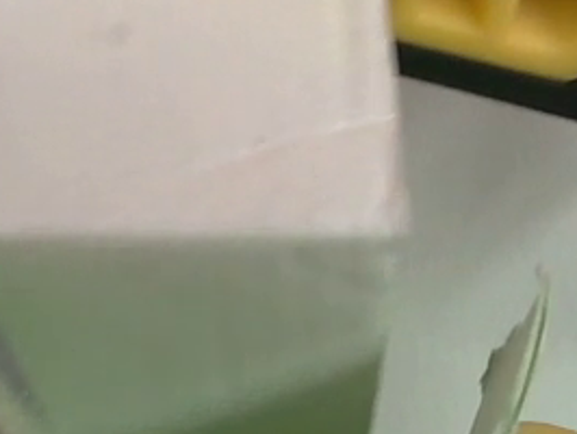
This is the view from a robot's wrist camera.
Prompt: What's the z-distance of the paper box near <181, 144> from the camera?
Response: 68 mm

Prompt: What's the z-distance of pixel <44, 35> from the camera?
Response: 76 mm

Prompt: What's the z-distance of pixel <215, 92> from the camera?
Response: 71 mm

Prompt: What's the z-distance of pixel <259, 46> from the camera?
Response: 74 mm

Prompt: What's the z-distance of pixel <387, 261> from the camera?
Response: 65 mm

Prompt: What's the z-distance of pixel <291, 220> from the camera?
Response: 64 mm

